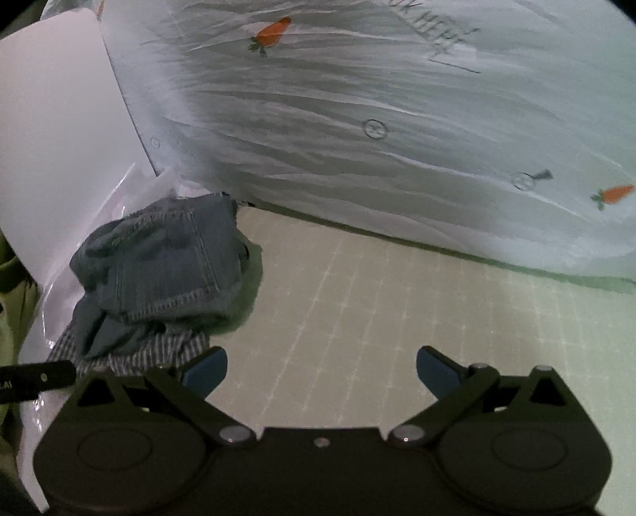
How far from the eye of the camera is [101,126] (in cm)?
40.6

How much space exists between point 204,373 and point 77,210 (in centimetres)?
54.3

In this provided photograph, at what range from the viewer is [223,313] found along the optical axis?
328mm

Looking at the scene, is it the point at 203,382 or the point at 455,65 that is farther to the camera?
the point at 455,65

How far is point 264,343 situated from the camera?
0.330 metres

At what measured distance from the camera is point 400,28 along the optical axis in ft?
0.672

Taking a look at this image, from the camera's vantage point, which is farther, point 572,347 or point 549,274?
point 549,274

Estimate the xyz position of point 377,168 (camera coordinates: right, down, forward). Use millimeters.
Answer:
(72, -138, 365)

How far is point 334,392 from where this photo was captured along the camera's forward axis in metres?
0.279

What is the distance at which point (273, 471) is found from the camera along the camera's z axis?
0.045m

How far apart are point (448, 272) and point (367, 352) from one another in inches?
6.65

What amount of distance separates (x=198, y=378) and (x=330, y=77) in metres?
0.326

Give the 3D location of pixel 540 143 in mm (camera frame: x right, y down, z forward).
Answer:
(230, -138, 227)

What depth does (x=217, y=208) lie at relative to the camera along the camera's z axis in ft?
1.183

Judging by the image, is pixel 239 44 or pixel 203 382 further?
pixel 239 44

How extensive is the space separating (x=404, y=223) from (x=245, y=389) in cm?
30.1

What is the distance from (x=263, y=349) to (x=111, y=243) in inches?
9.68

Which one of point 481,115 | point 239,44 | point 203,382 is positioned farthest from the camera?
point 239,44

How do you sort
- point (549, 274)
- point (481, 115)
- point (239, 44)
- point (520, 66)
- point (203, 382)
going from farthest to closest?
point (549, 274)
point (239, 44)
point (481, 115)
point (520, 66)
point (203, 382)

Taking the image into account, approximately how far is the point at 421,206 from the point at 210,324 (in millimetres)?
311

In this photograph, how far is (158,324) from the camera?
0.314m

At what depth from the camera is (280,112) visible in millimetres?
353

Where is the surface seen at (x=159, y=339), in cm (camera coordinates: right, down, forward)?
(-19.1, 7.6, 30.9)
